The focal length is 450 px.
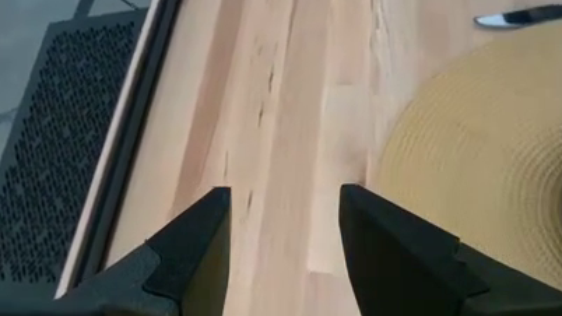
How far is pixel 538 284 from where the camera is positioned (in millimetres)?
66

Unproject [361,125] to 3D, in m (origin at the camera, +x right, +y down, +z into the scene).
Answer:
(0.073, -0.031, 0.423)

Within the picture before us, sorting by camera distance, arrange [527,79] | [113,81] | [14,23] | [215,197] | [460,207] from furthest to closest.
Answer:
[14,23] → [113,81] → [527,79] → [460,207] → [215,197]

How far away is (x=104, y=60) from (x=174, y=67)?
396 millimetres

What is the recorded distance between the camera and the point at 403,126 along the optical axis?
16.26 inches

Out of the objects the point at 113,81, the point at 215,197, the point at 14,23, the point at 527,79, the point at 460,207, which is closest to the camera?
the point at 215,197

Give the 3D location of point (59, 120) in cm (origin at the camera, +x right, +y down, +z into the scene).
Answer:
(-39.7, -6.6, 77.9)

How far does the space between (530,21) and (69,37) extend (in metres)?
0.801

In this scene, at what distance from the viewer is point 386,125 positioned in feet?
1.372

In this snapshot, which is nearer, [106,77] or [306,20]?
[306,20]

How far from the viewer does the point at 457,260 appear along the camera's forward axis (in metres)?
0.072

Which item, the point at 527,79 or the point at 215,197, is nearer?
the point at 215,197

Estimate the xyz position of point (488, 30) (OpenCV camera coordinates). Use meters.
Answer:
(0.198, -0.123, 0.442)

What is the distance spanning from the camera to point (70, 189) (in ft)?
2.335

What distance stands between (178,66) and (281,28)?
12.3cm

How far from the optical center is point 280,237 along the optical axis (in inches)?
15.45

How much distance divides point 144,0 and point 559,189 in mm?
1708

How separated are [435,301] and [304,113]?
14.87 inches

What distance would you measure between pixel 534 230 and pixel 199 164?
286 millimetres

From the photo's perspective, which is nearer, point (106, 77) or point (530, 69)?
point (530, 69)

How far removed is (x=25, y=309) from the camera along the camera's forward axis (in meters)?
0.034

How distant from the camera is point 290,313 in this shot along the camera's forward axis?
36.4 cm

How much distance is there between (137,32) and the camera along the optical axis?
844 millimetres
